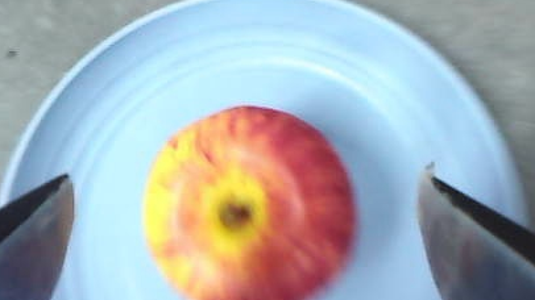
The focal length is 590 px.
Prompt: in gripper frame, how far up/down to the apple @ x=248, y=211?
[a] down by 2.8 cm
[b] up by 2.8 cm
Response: a

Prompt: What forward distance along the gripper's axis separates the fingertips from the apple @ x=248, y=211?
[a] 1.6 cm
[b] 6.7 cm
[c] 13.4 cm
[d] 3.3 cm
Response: d

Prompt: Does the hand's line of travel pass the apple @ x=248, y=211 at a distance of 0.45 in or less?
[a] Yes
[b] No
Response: b

